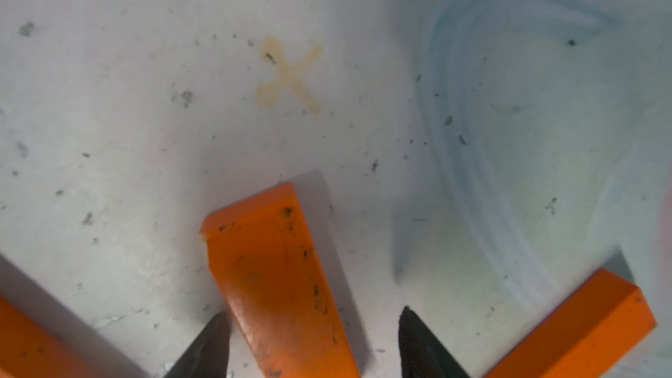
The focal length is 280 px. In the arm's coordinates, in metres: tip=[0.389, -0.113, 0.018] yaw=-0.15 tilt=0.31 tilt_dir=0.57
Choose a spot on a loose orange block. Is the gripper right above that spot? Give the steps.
Loose orange block: pixel (277, 271)
Where the gripper would land: (314, 313)
Gap right in the picture ≈ -0.013 m
Gap up in the picture ≈ 0.024 m
Picture right, in the arm's axes = (cos(yaw), sin(yaw)) = (cos(-0.15), sin(-0.15)) = (0.989, -0.149)
Picture up, in the arm's axes = (-sin(yaw), cos(yaw)) = (0.149, 0.989)
Move = gap right × picture right + gap up × picture up = -0.013 × (0.989, -0.149) + 0.024 × (0.149, 0.989) = (-0.009, 0.026) m
Target = tip + move = (0.389, -0.113) + (-0.009, 0.026) = (0.380, -0.087) m
Distance to move = √((-0.009)² + 0.026²) = 0.028 m
Lined up (within 0.02 m)? 0.028 ≥ 0.02, so no
